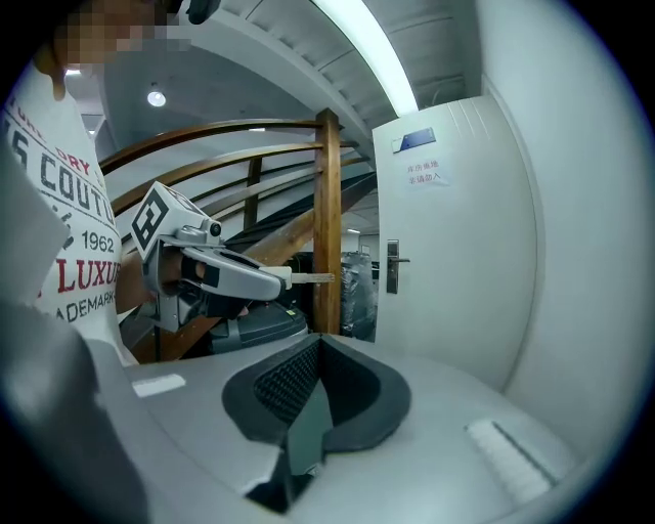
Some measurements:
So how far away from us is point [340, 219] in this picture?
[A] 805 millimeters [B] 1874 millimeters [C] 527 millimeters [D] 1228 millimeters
[D] 1228 millimeters
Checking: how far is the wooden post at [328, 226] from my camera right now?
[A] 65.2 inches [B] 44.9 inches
[B] 44.9 inches
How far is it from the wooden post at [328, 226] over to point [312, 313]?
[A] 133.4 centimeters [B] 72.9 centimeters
[B] 72.9 centimeters
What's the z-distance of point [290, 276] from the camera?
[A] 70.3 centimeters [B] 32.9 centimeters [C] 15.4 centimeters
[C] 15.4 centimeters
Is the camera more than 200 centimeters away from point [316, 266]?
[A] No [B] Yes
[A] No
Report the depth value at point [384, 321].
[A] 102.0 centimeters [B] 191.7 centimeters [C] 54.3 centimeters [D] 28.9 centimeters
[A] 102.0 centimeters
